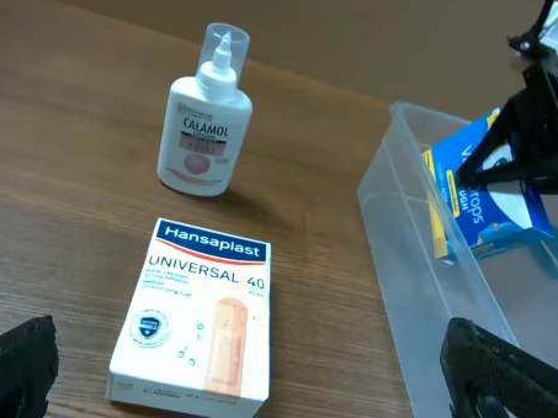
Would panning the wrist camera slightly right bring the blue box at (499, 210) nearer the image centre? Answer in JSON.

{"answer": "yes"}

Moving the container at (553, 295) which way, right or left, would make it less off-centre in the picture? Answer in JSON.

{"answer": "left"}

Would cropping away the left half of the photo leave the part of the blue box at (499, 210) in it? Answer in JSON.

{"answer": "yes"}

